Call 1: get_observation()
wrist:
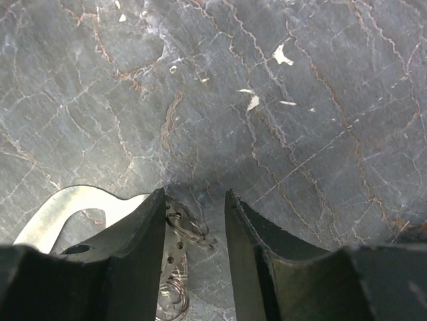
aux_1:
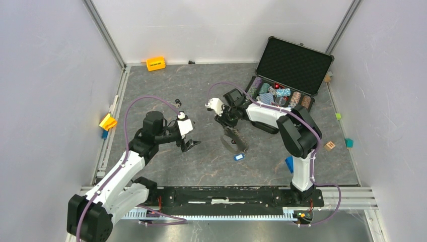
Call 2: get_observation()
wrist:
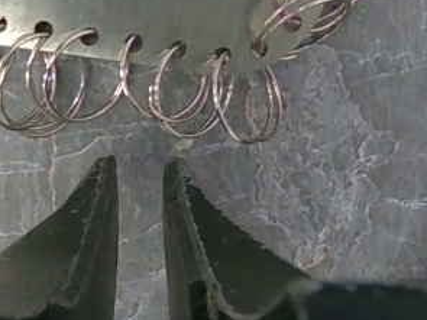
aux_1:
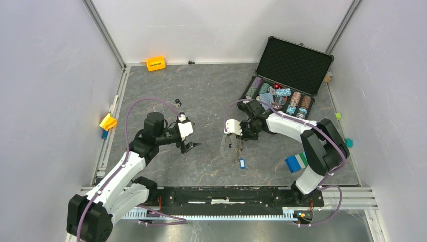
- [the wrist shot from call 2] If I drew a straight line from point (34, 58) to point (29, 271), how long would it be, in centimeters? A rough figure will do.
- My estimate is 7 centimetres.
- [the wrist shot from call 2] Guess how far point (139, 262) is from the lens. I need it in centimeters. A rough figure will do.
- Estimated at 17 centimetres.
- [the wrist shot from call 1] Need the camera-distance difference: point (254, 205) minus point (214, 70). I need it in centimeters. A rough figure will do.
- Roughly 2 centimetres farther from the camera.
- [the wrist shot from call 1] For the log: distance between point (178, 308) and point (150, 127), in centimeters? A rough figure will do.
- I'd say 11 centimetres.
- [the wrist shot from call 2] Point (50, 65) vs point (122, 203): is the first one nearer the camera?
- Yes
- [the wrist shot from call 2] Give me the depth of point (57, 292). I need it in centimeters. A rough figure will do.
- About 7 centimetres from the camera.
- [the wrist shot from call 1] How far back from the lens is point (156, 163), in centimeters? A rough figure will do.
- I'd say 15 centimetres.
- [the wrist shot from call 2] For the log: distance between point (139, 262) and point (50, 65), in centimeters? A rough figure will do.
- The distance is about 6 centimetres.
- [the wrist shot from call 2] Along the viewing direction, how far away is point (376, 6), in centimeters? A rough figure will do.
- It's about 15 centimetres away.
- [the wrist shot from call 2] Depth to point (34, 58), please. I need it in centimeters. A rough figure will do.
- 14 centimetres from the camera.
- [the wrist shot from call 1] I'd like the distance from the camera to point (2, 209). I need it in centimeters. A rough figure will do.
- Somewhere near 15 centimetres.
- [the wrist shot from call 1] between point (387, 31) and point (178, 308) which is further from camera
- Point (178, 308) is deeper.
